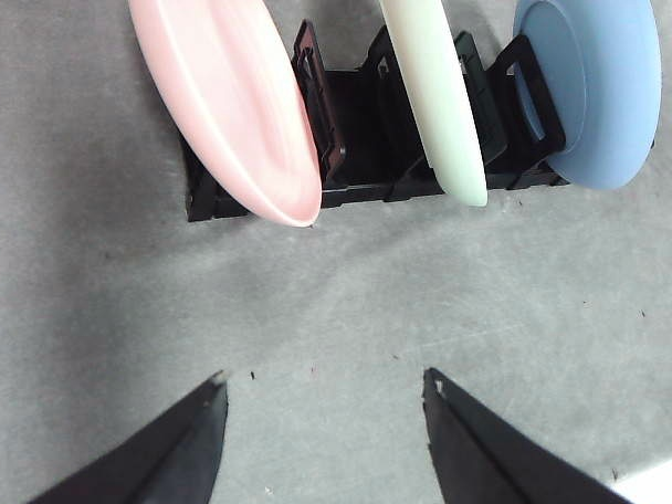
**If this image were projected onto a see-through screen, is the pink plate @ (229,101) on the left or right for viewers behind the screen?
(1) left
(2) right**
2

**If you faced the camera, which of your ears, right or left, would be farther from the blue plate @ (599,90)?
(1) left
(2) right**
2

